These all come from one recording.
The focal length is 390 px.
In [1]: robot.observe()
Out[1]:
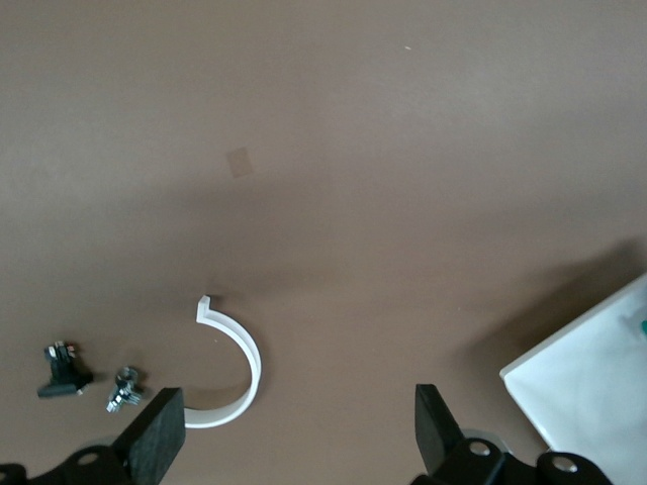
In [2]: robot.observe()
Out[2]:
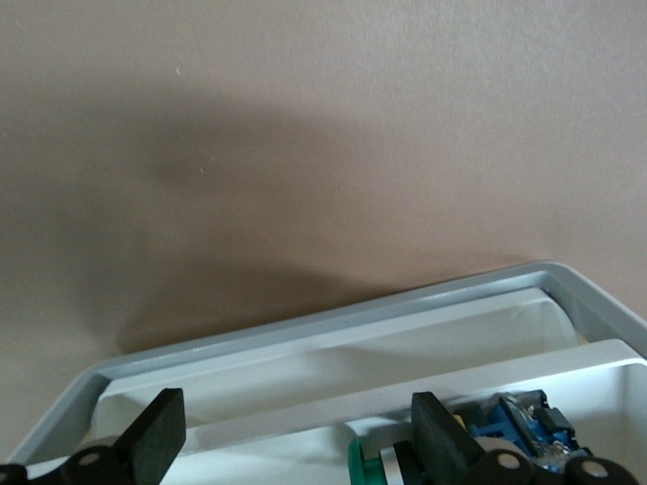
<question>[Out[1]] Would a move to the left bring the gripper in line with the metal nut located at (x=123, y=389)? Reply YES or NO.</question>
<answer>YES.</answer>
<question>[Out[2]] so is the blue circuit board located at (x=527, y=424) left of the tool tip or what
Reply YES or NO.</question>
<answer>NO.</answer>
